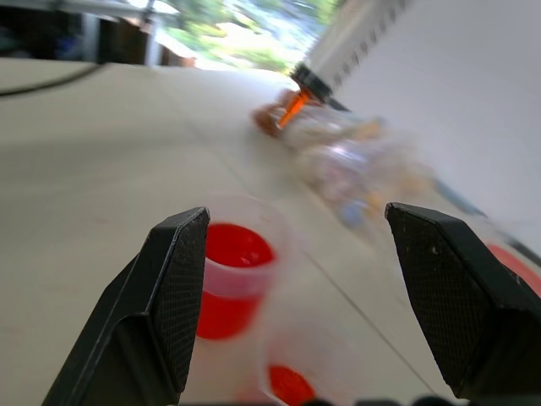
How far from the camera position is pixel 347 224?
487mm

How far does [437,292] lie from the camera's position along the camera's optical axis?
75 mm

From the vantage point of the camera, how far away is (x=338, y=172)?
514 mm

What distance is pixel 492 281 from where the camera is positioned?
0.061 meters

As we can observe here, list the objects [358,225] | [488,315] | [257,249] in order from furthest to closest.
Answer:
[358,225], [257,249], [488,315]

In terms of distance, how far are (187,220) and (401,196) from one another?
1.588 feet

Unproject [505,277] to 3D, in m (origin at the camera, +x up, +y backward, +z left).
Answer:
(-0.014, -0.062, -0.045)

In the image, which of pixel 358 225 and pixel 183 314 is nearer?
pixel 183 314

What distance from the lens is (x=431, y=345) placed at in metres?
0.077

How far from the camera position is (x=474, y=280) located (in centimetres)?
6.3

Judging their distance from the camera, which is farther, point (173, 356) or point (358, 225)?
point (358, 225)

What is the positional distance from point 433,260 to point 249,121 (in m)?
0.611

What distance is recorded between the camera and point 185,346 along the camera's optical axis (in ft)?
0.245

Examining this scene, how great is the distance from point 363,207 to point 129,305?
0.456m

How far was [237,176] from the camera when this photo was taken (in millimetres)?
509

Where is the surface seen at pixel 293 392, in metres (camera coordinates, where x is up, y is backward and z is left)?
(-0.149, -0.261, -0.022)

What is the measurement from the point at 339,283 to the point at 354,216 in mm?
122

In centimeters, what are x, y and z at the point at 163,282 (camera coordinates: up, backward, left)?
(-1.5, -6.4, 2.0)

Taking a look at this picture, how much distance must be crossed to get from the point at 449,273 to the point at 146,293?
0.201ft

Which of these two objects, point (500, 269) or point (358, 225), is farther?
point (358, 225)

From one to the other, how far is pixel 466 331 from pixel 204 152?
494 mm

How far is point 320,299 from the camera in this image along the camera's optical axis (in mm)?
371

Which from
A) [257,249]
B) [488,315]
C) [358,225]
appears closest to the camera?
[488,315]
